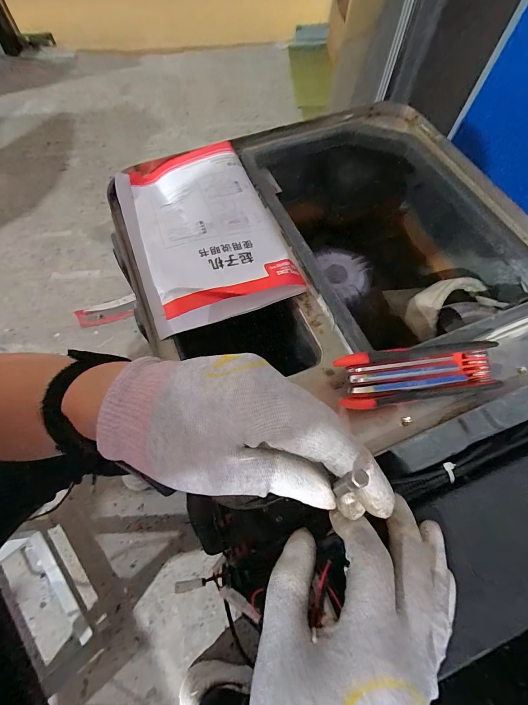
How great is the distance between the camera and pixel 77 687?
63.5 centimetres

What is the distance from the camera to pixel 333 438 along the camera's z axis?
0.464 ft

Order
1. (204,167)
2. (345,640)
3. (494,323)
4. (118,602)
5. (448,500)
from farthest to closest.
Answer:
(118,602) → (204,167) → (494,323) → (448,500) → (345,640)

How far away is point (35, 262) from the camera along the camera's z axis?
1.054 m

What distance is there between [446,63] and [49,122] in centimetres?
146.9

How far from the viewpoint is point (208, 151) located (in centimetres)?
35.7

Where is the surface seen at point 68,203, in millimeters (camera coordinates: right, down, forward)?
(-696, -533, 1147)

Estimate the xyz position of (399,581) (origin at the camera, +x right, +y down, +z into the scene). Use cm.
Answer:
(7.2, 12.2, 18.5)

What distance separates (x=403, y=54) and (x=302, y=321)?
25.32 inches

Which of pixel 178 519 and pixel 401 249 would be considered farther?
pixel 178 519

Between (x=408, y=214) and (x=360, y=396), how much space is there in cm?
35.3

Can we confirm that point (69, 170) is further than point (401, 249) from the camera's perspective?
Yes

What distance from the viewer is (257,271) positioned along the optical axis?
292mm

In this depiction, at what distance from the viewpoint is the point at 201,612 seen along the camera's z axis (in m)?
0.697

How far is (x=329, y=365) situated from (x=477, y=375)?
0.350ft

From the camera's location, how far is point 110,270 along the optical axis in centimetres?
103.6

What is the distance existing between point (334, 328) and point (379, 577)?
17.9 cm

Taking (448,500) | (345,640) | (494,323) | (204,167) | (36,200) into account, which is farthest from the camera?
(36,200)

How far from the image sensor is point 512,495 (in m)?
0.239

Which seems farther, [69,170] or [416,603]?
[69,170]

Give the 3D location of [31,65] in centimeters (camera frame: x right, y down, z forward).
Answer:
(-113.3, -140.1, 154.6)

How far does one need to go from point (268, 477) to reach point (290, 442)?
1.12 inches

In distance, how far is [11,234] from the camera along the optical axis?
3.657 feet
